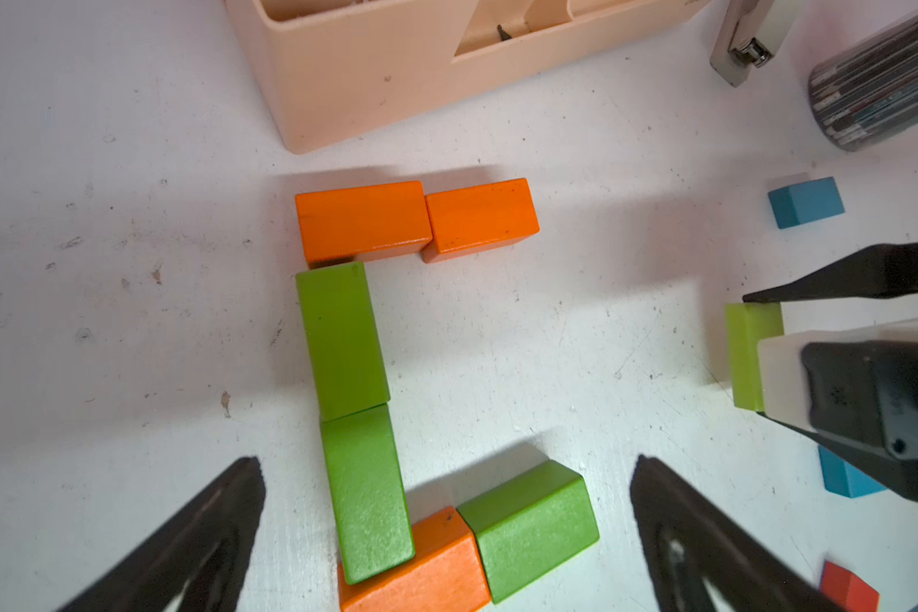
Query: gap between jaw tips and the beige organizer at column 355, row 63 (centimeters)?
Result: About 13.6 cm from the beige organizer at column 355, row 63.
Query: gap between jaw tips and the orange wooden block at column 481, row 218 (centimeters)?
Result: About 12.0 cm from the orange wooden block at column 481, row 218.
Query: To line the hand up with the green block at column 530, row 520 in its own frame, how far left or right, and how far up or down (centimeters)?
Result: The alignment correction needed for the green block at column 530, row 520 in the end effector's frame is 4.0 cm right and 8.8 cm down.
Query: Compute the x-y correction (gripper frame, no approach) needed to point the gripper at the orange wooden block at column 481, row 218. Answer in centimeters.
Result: In the gripper's own frame, pointing the fingers straight at the orange wooden block at column 481, row 218 calls for a shift of 1.9 cm right and 2.1 cm up.
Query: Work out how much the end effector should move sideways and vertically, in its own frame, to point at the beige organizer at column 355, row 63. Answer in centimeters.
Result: Aligning the claw with the beige organizer at column 355, row 63 in gripper coordinates takes 3.3 cm left and 8.6 cm up.
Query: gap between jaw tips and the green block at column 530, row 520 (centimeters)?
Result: About 10.7 cm from the green block at column 530, row 520.
